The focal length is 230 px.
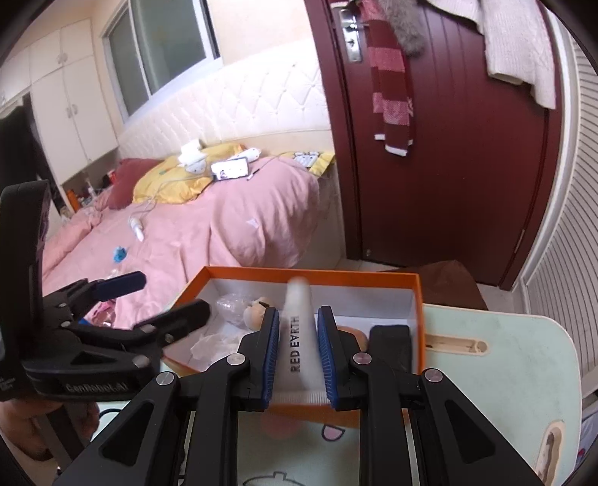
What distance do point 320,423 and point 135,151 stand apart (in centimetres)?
196.6

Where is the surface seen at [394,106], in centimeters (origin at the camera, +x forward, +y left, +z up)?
(51.1, -25.2, 36.7)

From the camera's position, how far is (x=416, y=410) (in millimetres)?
54

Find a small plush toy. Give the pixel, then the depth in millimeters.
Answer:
(257, 308), 241 millimeters

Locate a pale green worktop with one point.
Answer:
(506,360)

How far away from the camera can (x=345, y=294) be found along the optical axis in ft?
0.74

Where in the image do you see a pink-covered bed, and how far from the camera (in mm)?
(221, 231), 524 mm

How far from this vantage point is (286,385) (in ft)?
0.24

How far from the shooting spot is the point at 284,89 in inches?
27.65

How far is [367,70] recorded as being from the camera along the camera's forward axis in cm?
54.9

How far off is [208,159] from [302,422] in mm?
899

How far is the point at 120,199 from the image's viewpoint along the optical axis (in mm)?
1056

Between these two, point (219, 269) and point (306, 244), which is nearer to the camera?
point (219, 269)

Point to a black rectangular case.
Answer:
[390, 347]

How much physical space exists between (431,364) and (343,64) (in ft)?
2.56

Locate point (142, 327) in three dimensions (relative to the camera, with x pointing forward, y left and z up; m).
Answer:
(0.095, 0.081, -0.043)

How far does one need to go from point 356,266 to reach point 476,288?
1.878ft

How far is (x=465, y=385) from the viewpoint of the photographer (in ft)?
0.47

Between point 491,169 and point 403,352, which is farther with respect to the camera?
point 491,169

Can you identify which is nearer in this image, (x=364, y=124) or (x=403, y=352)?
(x=403, y=352)

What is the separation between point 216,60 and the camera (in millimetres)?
719
